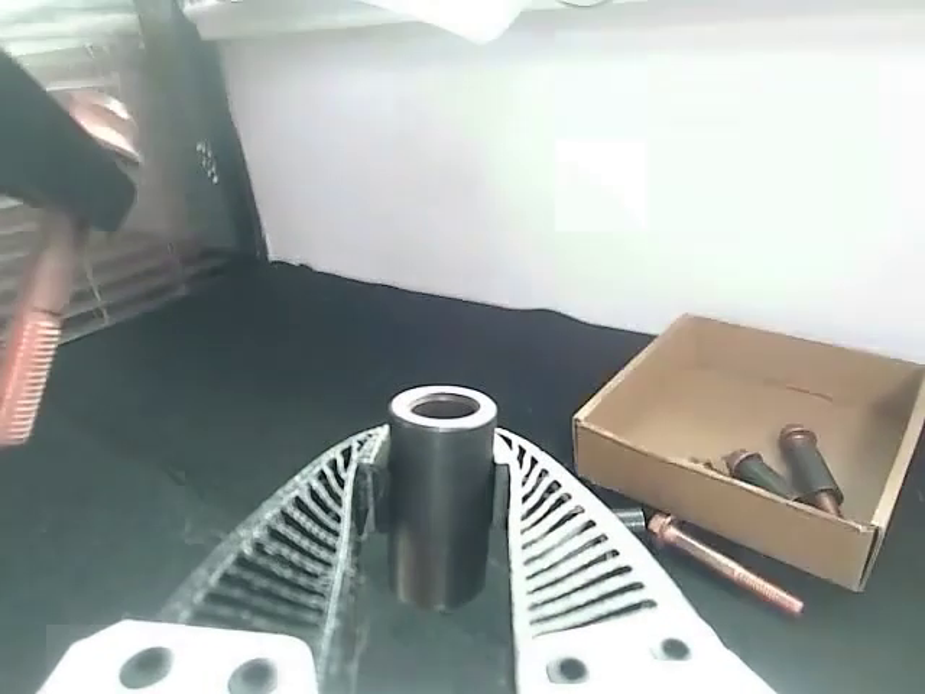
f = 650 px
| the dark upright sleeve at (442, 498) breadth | 20 mm |
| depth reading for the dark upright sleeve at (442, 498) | 118 mm |
